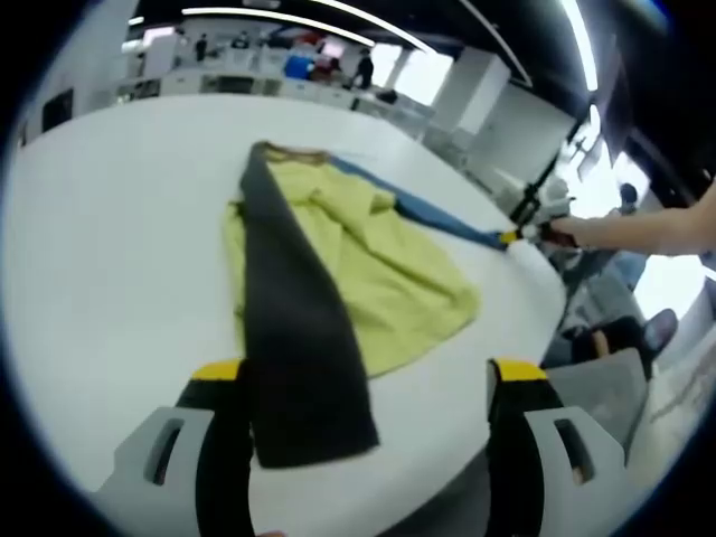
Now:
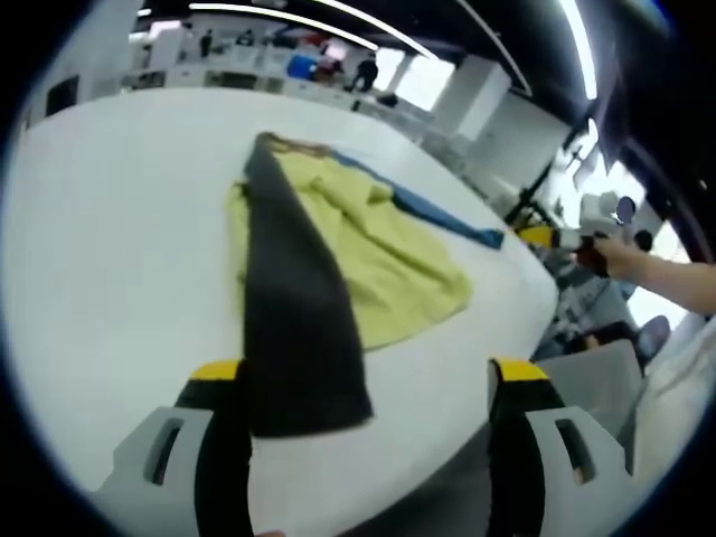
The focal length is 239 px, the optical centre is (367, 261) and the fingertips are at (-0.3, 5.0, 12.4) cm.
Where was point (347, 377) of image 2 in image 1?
[352, 407]
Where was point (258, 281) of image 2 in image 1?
[257, 310]
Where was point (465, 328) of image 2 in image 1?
[473, 343]
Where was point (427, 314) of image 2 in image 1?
[434, 333]
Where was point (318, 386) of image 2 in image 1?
[322, 418]
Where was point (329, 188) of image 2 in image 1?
[328, 201]
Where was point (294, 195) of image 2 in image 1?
[291, 213]
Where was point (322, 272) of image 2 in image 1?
[322, 296]
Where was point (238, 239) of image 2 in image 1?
[235, 265]
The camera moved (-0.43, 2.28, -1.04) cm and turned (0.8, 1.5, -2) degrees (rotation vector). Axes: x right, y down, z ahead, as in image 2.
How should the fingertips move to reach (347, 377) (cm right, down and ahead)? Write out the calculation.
In image 1: (352, 407)
Lens distortion: too large to triangulate
Depth by eye ≈ 15.7 cm
Right of the camera ≈ -1.4 cm
Down from the camera ≈ 8.4 cm
From the fingertips = (right, down, depth) - fingertips = (-1.4, 8.4, 15.7) - (-0.3, 5.0, 12.4) = (-1.1, 3.4, 3.3) cm
Would the fingertips close on that exact spot? no
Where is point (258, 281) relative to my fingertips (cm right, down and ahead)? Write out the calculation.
In image 1: (257, 310)
Lens distortion: too large to triangulate
Depth by eye ≈ 15.2 cm
Right of the camera ≈ -7.5 cm
Down from the camera ≈ 1.4 cm
From the fingertips = (right, down, depth) - fingertips = (-7.5, 1.4, 15.2) - (-0.3, 5.0, 12.4) = (-7.2, -3.6, 2.8) cm
Would the fingertips close on that exact spot? no
